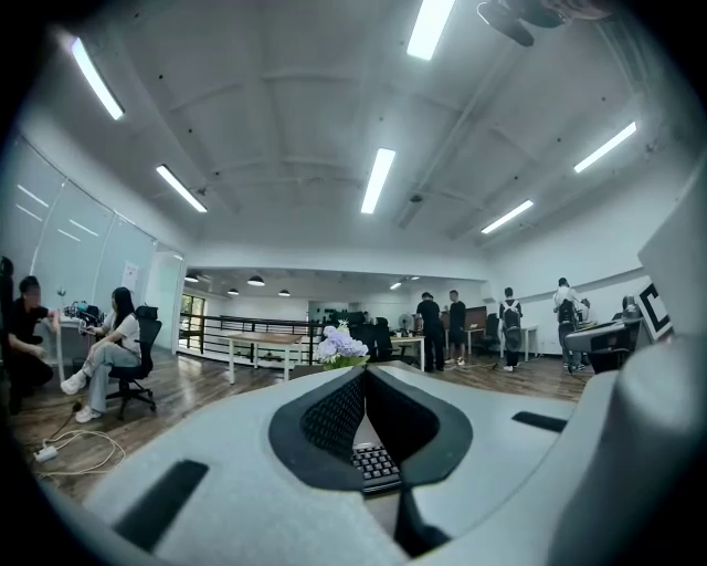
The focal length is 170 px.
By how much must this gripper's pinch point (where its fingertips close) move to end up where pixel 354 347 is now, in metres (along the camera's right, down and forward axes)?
(-0.015, 0.114, 0.304)

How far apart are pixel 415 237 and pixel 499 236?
2405 millimetres

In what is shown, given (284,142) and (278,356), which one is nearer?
(284,142)

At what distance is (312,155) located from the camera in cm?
237.1

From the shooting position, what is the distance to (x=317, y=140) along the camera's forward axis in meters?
2.117

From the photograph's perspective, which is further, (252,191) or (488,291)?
(488,291)

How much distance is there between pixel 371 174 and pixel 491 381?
3502 mm

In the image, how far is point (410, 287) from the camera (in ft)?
18.294

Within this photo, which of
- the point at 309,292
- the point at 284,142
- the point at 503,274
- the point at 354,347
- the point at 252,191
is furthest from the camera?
the point at 309,292

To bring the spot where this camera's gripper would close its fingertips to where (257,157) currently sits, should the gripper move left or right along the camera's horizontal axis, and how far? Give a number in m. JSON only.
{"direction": "left", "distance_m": 1.733}

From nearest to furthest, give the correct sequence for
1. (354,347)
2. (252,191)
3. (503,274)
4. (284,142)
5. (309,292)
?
(354,347) < (284,142) < (252,191) < (503,274) < (309,292)

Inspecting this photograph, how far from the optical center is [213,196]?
279.3 centimetres

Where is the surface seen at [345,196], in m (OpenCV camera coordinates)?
(-0.249, -1.844, 3.318)

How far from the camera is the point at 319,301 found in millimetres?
5190

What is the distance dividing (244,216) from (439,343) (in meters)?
5.250

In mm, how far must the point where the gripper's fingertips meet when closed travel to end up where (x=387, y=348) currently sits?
2735

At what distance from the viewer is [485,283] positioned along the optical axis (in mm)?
3979

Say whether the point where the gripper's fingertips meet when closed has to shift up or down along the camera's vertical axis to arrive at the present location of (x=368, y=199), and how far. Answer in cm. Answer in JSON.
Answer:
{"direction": "up", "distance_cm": 126.2}

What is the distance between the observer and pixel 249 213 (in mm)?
3551

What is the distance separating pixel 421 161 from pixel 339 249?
2.317 metres

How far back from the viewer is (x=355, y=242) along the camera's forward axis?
3.689 meters

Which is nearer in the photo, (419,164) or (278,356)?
(419,164)

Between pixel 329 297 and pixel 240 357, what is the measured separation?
3.002 m

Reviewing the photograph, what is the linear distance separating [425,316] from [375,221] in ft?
8.069

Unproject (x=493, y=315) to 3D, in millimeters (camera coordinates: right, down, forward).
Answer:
(3623, 877, 3681)

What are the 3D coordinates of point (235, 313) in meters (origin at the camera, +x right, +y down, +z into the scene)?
(-4.207, 1.070, 5.022)

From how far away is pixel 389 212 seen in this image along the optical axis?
366.3 centimetres
